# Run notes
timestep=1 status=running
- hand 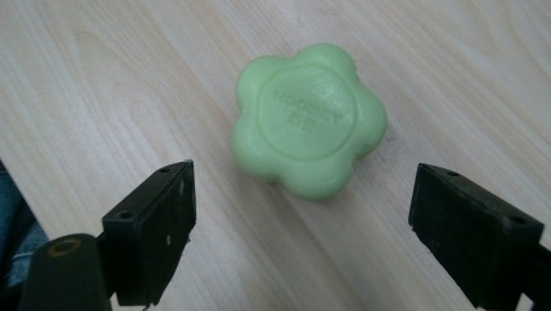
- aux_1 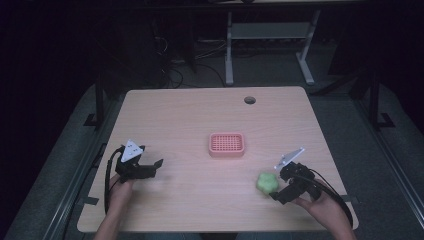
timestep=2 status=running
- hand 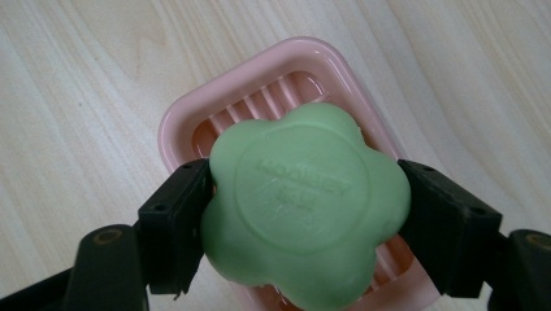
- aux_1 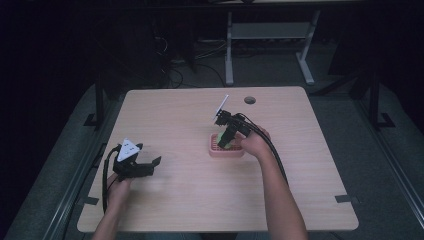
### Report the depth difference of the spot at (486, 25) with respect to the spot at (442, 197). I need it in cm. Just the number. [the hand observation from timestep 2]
7.1

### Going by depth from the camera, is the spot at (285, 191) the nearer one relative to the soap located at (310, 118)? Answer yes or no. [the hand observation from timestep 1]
No

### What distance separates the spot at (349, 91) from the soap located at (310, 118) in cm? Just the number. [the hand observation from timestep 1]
1.9

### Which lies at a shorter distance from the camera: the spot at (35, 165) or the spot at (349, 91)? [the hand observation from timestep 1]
spot at (349, 91)

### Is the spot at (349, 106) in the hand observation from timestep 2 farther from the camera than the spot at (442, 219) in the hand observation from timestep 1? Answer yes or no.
Yes

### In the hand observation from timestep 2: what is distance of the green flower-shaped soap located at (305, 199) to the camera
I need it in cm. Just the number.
7.2

